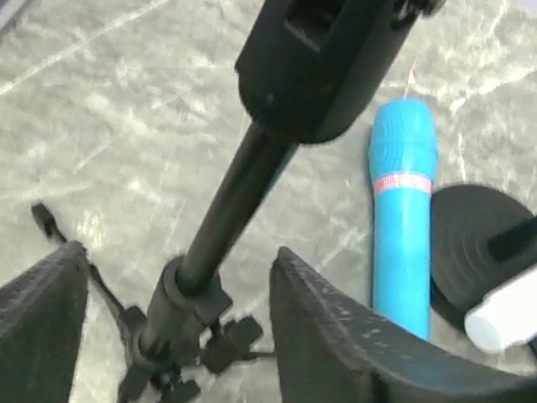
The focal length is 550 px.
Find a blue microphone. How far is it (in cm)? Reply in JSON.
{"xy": [402, 213], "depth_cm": 34.8}
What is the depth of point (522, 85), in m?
0.468
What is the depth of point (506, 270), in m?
0.358
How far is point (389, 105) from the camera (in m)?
0.386
